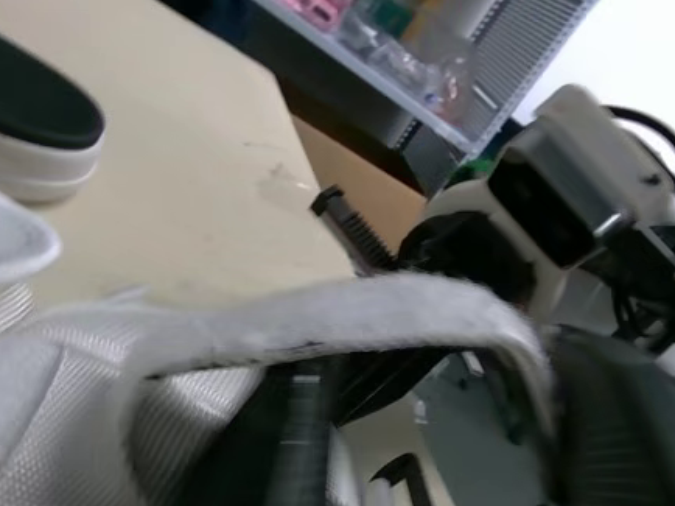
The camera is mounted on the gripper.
Operator: Find out if point column 615, row 164 is farther than 9.5cm from the camera
(yes/no)
Robot: yes
Operator: How far is point column 548, row 263 from where the picture was taken? Tell me briefly.
Robot: Approximately 19.9cm.
Operator: Quick one: point column 321, row 307 or point column 476, row 212, which is farther out from the camera? Tell me briefly.
Robot: That's point column 476, row 212.
Operator: Tell me how far it is between the sandal strap at pixel column 356, row 318 and point column 34, row 234. Tell me briefly.
Robot: Somewhere around 9.3cm.
